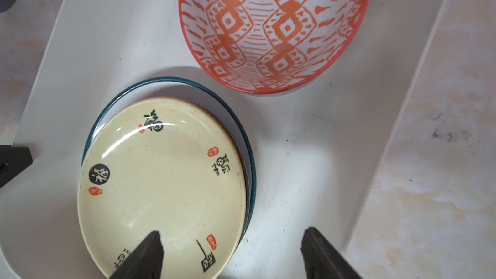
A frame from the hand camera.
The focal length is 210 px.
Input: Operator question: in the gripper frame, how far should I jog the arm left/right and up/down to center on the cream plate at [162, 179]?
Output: left 2.5 in and down 1.7 in
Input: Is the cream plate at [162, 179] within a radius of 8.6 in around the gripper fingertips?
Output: yes
